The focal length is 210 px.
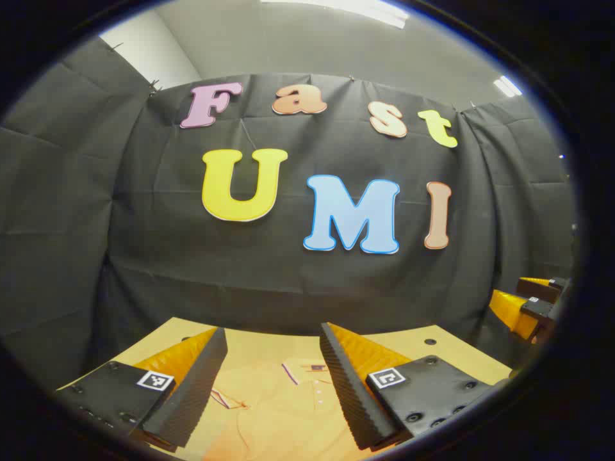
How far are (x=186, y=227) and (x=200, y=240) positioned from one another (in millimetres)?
92

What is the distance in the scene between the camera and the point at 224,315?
72.8cm

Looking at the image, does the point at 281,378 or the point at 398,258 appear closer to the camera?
the point at 281,378

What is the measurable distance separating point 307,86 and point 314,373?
142.2 centimetres

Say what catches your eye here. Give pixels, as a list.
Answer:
- flat orange shirt [285, 415]
- light wooden table [458, 352]

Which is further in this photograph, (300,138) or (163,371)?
(300,138)

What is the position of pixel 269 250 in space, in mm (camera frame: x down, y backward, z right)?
(88, -774, -146)

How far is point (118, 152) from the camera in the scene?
26.71 inches

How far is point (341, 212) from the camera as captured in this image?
2.640 feet

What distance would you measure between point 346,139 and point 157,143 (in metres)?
0.937

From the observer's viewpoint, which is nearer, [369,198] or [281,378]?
[281,378]

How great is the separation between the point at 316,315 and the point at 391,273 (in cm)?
36.9

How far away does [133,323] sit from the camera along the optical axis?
2.110 feet

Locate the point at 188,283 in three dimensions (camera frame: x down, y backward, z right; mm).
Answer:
(251, -715, -486)

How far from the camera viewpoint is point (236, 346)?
556 millimetres

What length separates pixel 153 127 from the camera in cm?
73.8

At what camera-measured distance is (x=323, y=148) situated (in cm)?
83.6

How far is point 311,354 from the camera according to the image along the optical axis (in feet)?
1.856
